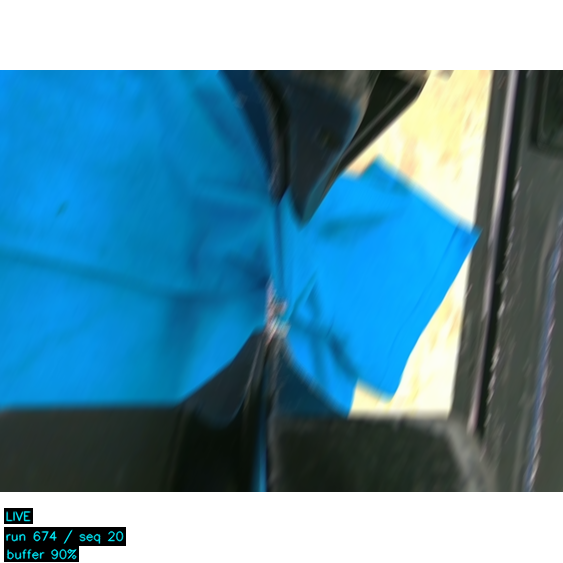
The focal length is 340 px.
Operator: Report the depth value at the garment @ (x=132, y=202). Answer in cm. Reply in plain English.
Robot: Close to 20.7 cm.
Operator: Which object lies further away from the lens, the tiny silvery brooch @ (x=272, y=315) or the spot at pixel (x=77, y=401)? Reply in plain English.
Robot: The spot at pixel (x=77, y=401), I'd say.
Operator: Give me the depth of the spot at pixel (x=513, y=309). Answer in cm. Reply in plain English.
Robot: It's about 32.2 cm away.
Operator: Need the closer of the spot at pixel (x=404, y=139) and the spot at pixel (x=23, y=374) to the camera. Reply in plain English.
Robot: The spot at pixel (x=23, y=374) is closest.
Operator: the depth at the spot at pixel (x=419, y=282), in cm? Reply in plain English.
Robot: Roughly 28.5 cm.
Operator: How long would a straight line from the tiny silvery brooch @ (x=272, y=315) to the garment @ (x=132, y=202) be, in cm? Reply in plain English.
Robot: Just about 12.9 cm.
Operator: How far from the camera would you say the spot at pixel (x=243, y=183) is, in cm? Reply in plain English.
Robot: Roughly 20.1 cm.
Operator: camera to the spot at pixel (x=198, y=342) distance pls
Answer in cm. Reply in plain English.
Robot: Its depth is about 22.4 cm.
